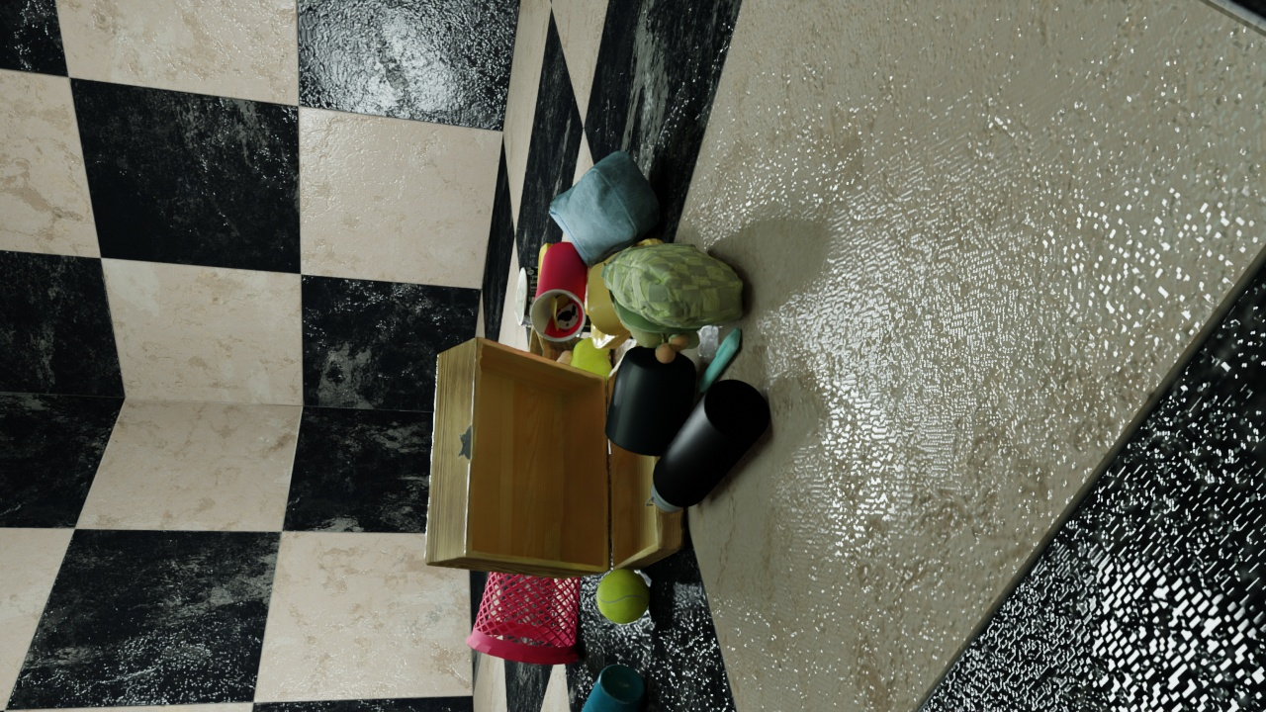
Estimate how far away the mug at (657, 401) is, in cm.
97.8
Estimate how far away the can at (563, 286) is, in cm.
143.7
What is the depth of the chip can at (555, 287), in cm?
123.5
